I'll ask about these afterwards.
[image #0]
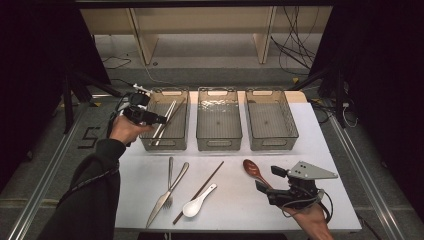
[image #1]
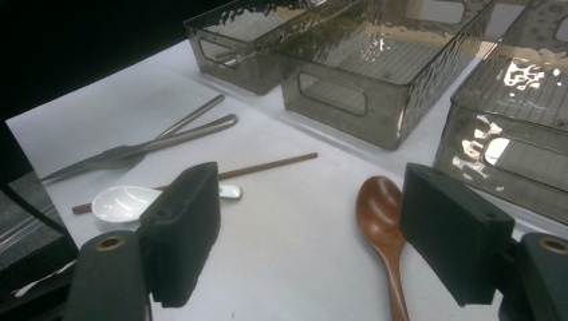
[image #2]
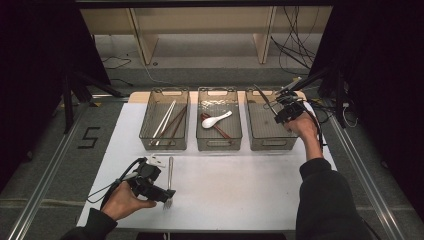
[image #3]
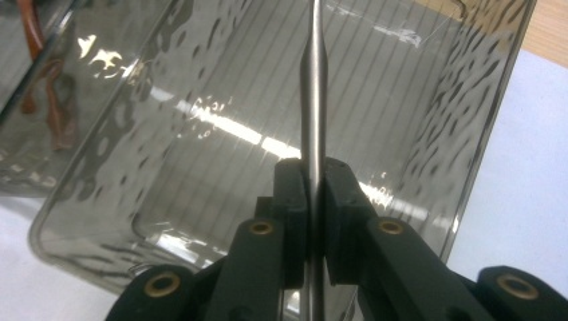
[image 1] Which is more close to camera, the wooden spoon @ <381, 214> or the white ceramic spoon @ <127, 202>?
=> Going with the wooden spoon.
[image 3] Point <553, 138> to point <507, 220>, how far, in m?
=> 0.070 m
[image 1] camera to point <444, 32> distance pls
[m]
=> Close to 0.425 m.
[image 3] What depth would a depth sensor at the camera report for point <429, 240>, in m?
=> That's 0.135 m.
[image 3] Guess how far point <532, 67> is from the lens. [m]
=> It's 0.215 m away.
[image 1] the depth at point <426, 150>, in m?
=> The camera is 0.291 m from point <426, 150>.
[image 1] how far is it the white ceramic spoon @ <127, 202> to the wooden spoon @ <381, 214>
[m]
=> Somewhere around 0.227 m.
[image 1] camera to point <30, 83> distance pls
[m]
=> Approximately 0.856 m.
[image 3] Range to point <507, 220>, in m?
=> Somewhere near 0.199 m.
